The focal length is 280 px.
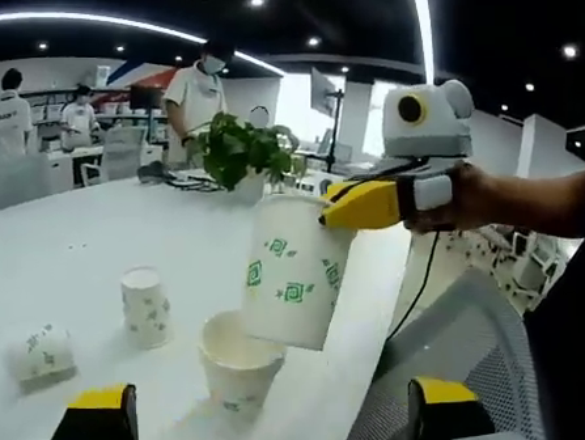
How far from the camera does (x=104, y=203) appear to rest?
0.77 m

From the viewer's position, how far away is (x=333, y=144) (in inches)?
93.49

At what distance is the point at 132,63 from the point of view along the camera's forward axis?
4.60 metres

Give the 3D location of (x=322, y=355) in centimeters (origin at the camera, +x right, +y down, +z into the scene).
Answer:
(4.2, 17.4, 32.8)

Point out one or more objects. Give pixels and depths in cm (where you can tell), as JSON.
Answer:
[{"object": "mesh chair", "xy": [440, 335]}, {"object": "white table", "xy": [42, 242], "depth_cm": 45.1}, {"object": "upright cup", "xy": [240, 364]}, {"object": "potted plant", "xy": [240, 151], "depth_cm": 81.4}, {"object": "white paper cup", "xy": [291, 271], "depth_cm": 15.1}]

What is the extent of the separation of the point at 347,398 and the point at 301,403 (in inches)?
2.19

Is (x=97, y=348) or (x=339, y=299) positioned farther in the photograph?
(x=339, y=299)

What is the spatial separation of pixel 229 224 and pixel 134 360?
0.50 metres

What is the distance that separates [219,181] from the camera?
2.997 feet

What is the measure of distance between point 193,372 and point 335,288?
0.702ft

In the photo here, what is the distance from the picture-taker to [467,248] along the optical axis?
3734mm

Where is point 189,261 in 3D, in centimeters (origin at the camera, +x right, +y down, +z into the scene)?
(-20.0, 7.7, 50.7)

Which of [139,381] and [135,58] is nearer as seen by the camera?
[139,381]

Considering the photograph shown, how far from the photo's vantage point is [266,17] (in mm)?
3631

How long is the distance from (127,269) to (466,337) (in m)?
0.54

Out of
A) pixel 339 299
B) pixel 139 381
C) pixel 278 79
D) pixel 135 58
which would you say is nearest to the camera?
pixel 139 381

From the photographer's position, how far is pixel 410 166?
21.7cm

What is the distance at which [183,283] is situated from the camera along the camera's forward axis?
16.93 inches
